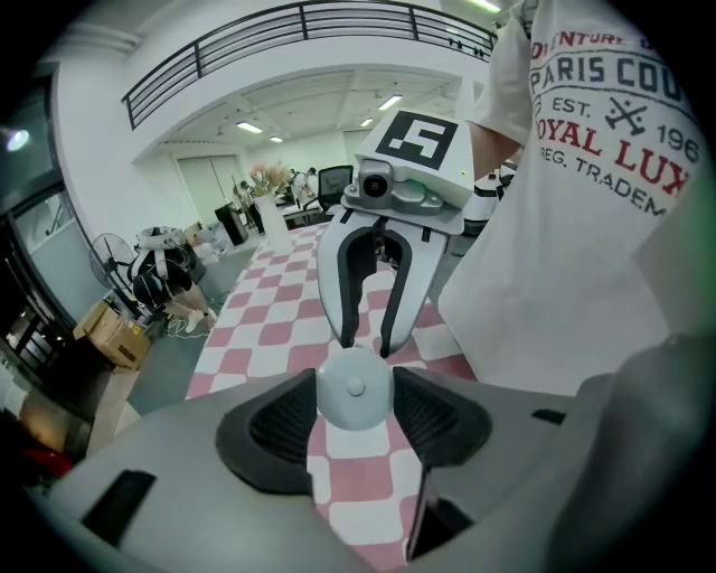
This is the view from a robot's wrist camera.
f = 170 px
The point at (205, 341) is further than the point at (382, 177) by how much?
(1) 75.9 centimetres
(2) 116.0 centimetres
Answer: 2
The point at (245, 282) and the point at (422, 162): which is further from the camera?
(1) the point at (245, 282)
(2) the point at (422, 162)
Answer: 1
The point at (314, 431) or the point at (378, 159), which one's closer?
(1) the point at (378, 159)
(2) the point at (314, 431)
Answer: 1
